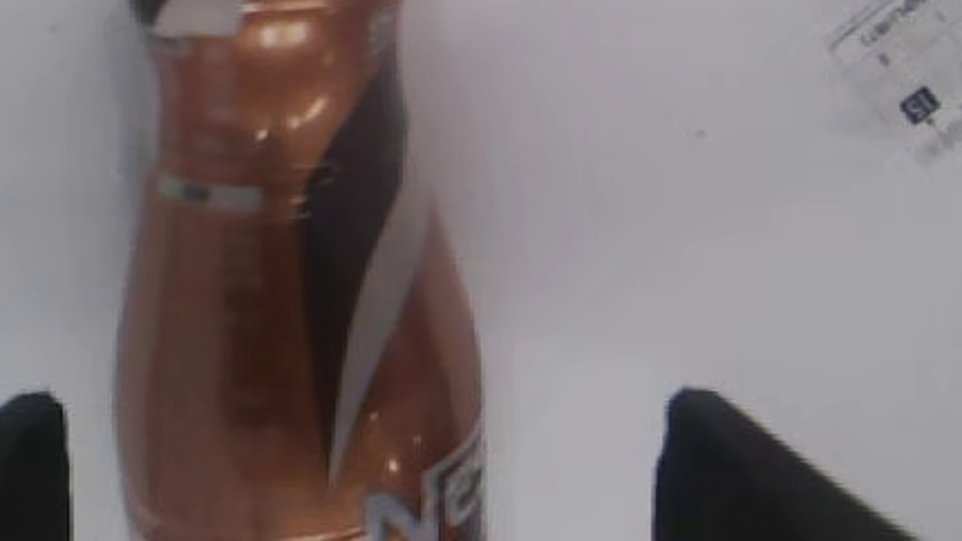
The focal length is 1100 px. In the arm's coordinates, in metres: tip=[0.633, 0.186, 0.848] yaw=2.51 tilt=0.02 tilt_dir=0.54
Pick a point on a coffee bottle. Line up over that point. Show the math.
Coffee bottle: pixel (298, 419)
Going straight down, the gripper lands at: (363, 356)
Gap right in the picture ≈ -0.008 m
Gap up in the picture ≈ -0.008 m
Picture right, in the arm's axes = (cos(yaw), sin(yaw)) = (cos(2.51), sin(2.51)) = (-0.807, 0.590)
Picture up, in the arm's axes = (-sin(yaw), cos(yaw)) = (-0.590, -0.807)
Move = gap right * picture right + gap up * picture up = -0.008 * (-0.807, 0.590) + (-0.008) * (-0.590, -0.807) = (0.011, 0.002) m
Target = tip + move = (0.633, 0.186) + (0.011, 0.002) = (0.644, 0.188) m
Length of the move = sqrt(0.011^2 + 0.002^2) = 0.011 m
Lined up before the move (within 0.02 m)? 0.011 < 0.02, so yes
